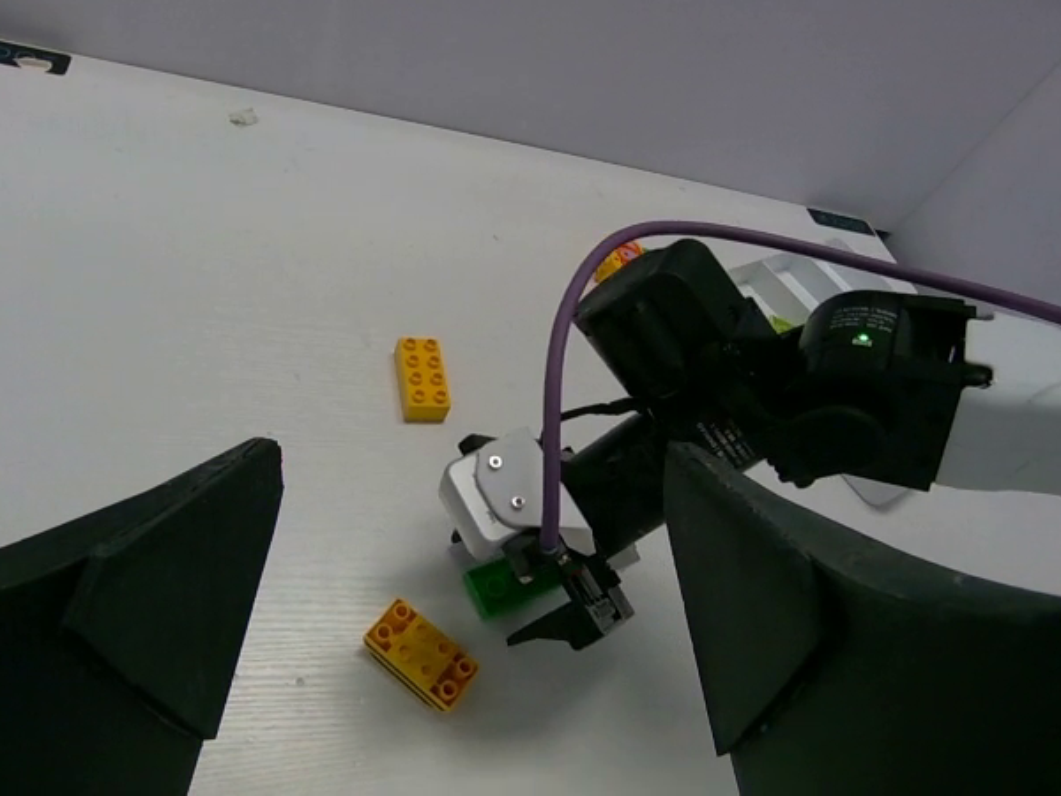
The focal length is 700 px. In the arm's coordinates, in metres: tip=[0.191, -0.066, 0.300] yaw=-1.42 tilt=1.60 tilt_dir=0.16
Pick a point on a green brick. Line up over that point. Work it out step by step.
Green brick: at (494, 588)
Spot straight below the gripper: (289, 761)
Offset right in the image ≈ 0.107 m
Offset up in the image ≈ 0.106 m
Image right, in the arm's axes = (cos(yaw), sin(yaw)) = (cos(-1.42), sin(-1.42)) = (0.150, -0.989)
Image up, in the arm's axes = (-sin(yaw), cos(yaw)) = (0.989, 0.150)
Move = offset right · image right + offset up · image up = 0.107 · (0.150, -0.989) + 0.106 · (0.989, 0.150) = (0.121, -0.090) m
Goal = tip + move = (0.191, -0.066) + (0.121, -0.090) = (0.312, -0.156) m
Length of the move = √(0.121² + (-0.090)²) = 0.151 m
Lined up before the move (within 0.02 m)? 0.151 ≥ 0.02, so no
